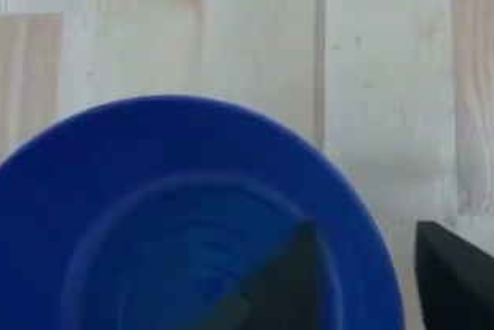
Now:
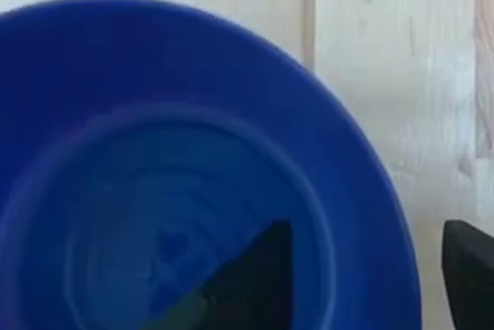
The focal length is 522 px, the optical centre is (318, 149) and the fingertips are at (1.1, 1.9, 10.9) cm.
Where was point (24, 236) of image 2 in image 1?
[88, 279]
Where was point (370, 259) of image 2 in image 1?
[368, 297]
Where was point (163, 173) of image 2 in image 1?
[201, 227]
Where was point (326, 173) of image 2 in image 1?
[333, 227]
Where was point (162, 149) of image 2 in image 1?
[200, 208]
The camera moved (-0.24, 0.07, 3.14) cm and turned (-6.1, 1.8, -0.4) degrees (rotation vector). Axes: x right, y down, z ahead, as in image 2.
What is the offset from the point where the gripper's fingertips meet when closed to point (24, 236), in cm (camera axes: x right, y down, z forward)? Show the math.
Same point in image 1: (88, 279)
Lens distortion: small
Without the rotation = (88, 279) rotated by (6.1, -1.8, 0.4) degrees = (72, 221)
Shift in x = 72 - 24 = 48 px
Pixels from centre = 72 - 318 = -246 px
Depth = (focal length * move right - pixels from centre * move ahead) / shift = (522 * (-0.24) - (-246) * 3.14) / 48 = (-125.28 - (-772.44)) / 48 = 647.16 / 48 = 13.5 cm
Right of the camera = (x - centre x) * depth / focal length = (24 - 318) * 13.5 / 522 = -7.6 cm
Down from the camera = (y - centre y) * depth / focal length = (236 - 149) * 13.5 / 522 = 2.2 cm
Offset = (right, down, depth) - fingertips = (-7.6, 2.2, 13.5) - (1.1, 1.9, 10.9) = (-8.7, 0.3, 2.6) cm
Between the fingers? no
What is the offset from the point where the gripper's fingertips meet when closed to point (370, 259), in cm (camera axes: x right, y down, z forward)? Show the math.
Same point in image 1: (368, 297)
Lens distortion: small
Without the rotation = (368, 297) rotated by (6.1, -1.8, 0.4) degrees = (350, 238)
Shift in y = 238 - 259 = -21 px
Pixels from centre = 238 - 149 = 89 px
Depth = (focal length * move down - pixels from centre * move ahead) / shift = (522 * 0.07 - 89 * 3.14) / (-21) = (36.54 - 279.46) / (-21) = -242.92 / (-21) = 11.6 cm
Right of the camera = (x - centre x) * depth / focal length = (370 - 318) * 11.6 / 522 = 1.2 cm
Down from the camera = (y - centre y) * depth / focal length = (259 - 149) * 11.6 / 522 = 2.4 cm
Offset = (right, down, depth) - fingertips = (1.2, 2.4, 11.6) - (1.1, 1.9, 10.9) = (0.1, 0.5, 0.7) cm
Between the fingers? yes
